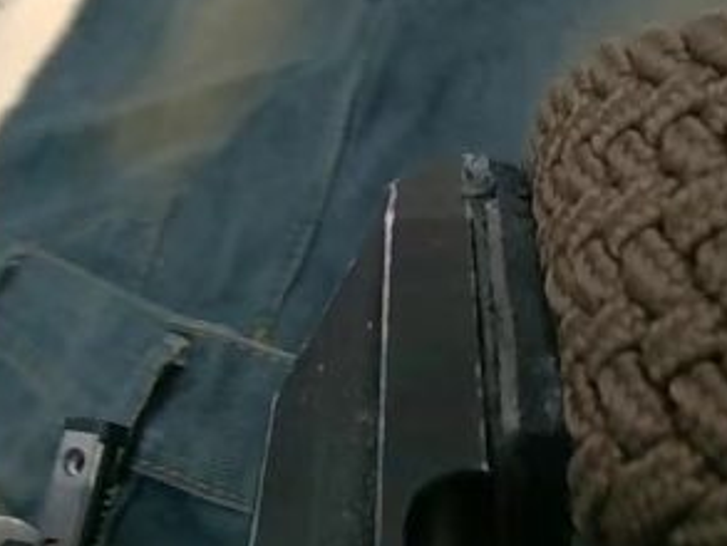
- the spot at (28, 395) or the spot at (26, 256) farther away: The spot at (26, 256).
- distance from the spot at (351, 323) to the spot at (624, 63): 27 mm.
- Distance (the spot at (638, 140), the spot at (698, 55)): 8 mm.
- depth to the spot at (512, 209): 74 mm.
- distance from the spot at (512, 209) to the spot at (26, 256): 424 mm.
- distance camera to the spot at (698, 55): 64 mm.
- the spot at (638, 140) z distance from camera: 64 mm.
